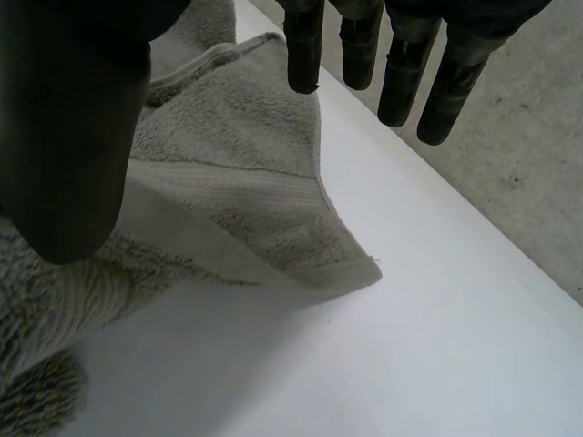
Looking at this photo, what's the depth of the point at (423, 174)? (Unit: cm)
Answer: It's roughly 61.2 centimeters from the lens.
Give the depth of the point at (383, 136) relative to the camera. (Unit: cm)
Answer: The point at (383, 136) sits about 64.1 centimeters away.
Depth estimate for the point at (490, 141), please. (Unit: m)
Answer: Somewhere near 0.608 meters.
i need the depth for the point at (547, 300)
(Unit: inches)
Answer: The camera is 20.2 inches from the point at (547, 300).
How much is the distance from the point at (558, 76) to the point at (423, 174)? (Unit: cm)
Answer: approx 24.0 centimeters
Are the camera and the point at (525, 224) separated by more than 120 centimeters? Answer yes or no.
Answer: no
